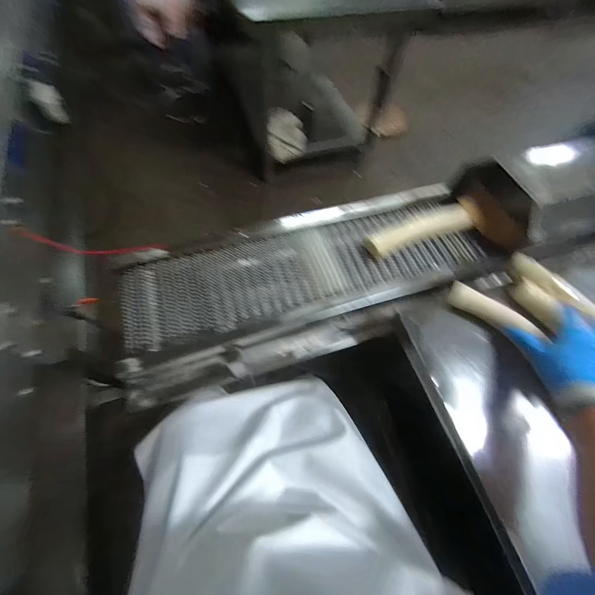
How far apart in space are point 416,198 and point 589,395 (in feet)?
1.502

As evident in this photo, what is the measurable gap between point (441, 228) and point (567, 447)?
41.1 centimetres

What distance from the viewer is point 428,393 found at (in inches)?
19.29

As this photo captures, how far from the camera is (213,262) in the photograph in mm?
528

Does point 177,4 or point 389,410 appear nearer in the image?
point 389,410

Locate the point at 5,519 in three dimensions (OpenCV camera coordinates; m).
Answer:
(-0.461, 0.350, 0.441)

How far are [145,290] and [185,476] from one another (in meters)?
0.318

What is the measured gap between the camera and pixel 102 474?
1042mm

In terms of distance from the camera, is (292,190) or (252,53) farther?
(292,190)

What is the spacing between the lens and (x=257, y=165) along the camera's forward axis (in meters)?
1.761

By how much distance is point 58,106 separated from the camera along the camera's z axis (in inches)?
30.59

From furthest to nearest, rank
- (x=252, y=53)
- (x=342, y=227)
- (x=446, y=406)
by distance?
(x=252, y=53) → (x=342, y=227) → (x=446, y=406)

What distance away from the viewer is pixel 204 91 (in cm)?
201.9

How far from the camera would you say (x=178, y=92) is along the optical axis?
80.11 inches

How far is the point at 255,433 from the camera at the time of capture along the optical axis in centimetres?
51.7

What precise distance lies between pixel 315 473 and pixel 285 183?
69.52 inches

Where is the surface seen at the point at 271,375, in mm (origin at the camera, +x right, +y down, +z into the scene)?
(-101, 303, 1093)

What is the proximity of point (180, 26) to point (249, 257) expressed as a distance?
1.767 m

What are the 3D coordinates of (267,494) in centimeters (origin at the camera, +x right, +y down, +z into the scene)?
(-4.7, 30.3, 43.0)

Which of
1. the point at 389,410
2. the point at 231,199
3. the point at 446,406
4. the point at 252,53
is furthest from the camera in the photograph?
the point at 231,199

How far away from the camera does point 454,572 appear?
1.705 feet

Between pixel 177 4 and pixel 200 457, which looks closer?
pixel 200 457

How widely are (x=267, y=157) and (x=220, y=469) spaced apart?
68.54 inches
